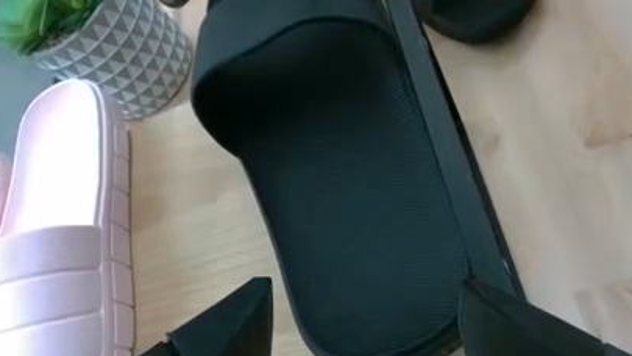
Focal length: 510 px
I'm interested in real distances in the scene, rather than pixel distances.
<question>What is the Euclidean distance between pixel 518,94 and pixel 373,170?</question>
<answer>20.1 centimetres.</answer>
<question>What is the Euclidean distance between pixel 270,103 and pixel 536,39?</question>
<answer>24.9 centimetres.</answer>
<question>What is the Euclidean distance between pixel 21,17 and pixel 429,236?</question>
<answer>45.1 centimetres.</answer>
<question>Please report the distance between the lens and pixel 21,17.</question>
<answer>47.9 centimetres.</answer>
